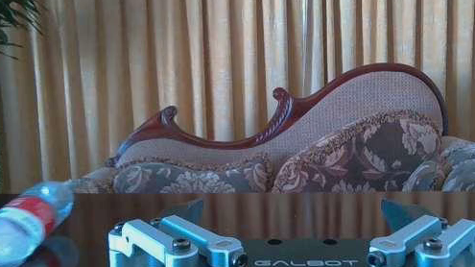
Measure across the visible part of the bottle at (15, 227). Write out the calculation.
True span ≈ 6.7 cm
Edges: (1, 207), (33, 252)
Span in pixels = √((33 - 1)² + (252 - 207)²) = 55 px
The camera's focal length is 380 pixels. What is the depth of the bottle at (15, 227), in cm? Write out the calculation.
Distance from the camera = focal length · true span / span in pixels = 380 · 6.7 / 55 = 46.3 cm
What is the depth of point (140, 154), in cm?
183.2
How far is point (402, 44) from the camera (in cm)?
236.8
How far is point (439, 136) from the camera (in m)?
1.60
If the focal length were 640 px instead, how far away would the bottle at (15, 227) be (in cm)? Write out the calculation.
Distance from the camera = focal length · true span / span in pixels = 640 · 6.7 / 55 = 78.0 cm
